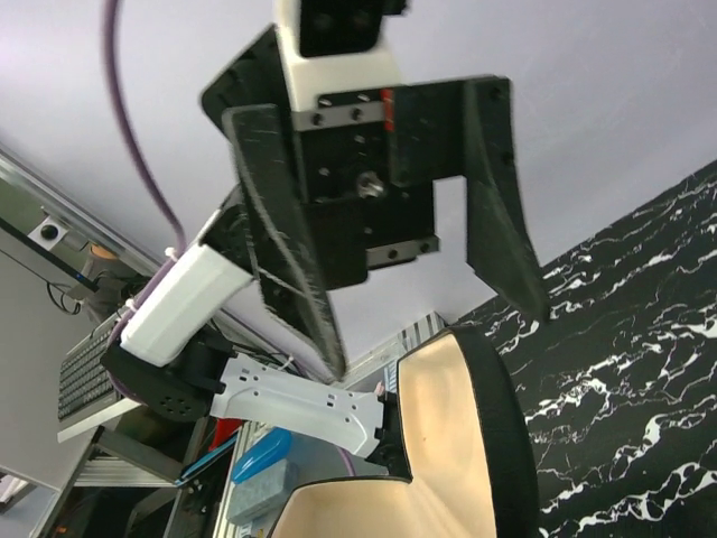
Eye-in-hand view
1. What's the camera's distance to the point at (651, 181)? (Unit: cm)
52.0 cm.
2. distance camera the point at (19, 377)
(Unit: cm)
62.4 cm.
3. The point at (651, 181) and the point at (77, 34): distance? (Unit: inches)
24.8 in.
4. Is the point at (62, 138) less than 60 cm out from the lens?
Yes.
